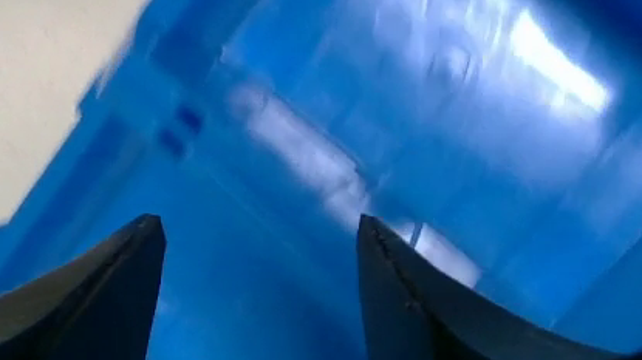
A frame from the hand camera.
Query: Compared with the spot now at the image centre, does the blue bin at (467,22) slip out of the picture later or earlier when the camera turns left?
Result: earlier
Query: If the image is split into two equal columns numbered 0 and 1 from the left, which holds the blue bin at (467,22), column 1 or column 0?
Result: column 1
